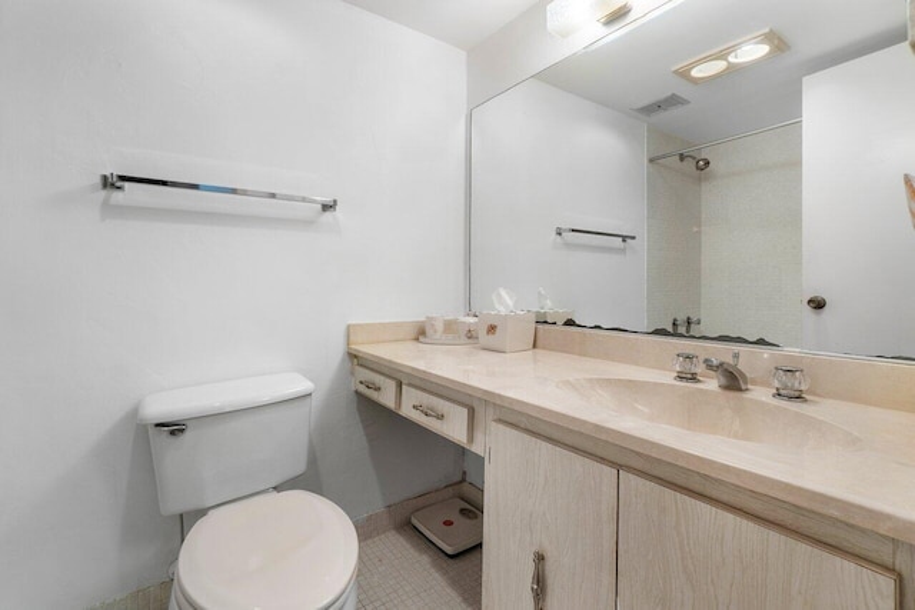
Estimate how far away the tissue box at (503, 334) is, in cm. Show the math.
Edge pixels: (478, 332), (535, 332)
True size ≈ 20.9 cm
Size in the image = 535 - 478 = 57 px
Focal length ≈ 410 px
Distance from the camera = focal length * true size / size in the image = 410 * 20.9 / 57 = 150.3 cm
